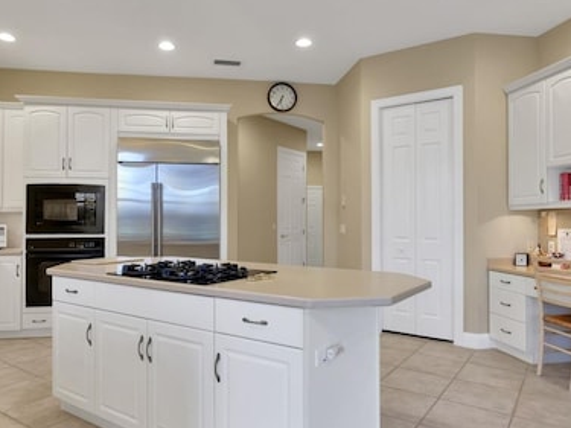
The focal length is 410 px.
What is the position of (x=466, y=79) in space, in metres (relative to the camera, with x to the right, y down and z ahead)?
(1.72, -1.27, 3.98)

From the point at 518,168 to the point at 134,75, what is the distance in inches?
169

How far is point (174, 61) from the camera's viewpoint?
4564mm

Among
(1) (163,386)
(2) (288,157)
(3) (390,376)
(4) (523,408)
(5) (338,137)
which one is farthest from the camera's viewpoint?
(2) (288,157)

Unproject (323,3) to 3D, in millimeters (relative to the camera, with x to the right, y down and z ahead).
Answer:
(306, -1721, 3409)

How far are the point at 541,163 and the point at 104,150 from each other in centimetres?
420

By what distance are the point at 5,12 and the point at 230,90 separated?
2.39 metres

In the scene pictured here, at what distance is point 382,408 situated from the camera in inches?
106

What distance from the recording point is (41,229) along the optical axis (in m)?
4.17

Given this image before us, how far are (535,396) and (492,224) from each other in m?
1.61

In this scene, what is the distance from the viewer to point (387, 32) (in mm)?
3928

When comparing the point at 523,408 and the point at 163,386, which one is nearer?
the point at 163,386

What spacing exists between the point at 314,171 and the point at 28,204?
20.5ft

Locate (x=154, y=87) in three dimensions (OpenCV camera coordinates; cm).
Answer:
(-159, -153, 498)

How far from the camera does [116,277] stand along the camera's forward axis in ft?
7.18

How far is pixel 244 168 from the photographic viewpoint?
5829mm

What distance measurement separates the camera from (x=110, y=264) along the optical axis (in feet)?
9.31

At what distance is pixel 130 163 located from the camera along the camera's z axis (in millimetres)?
4335

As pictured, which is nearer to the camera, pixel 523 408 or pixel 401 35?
pixel 523 408

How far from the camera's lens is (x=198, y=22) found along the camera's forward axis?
367 cm

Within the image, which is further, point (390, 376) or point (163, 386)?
point (390, 376)

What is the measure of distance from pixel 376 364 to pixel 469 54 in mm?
3207

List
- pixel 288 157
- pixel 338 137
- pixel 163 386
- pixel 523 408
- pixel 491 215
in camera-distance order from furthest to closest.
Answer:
1. pixel 288 157
2. pixel 338 137
3. pixel 491 215
4. pixel 523 408
5. pixel 163 386
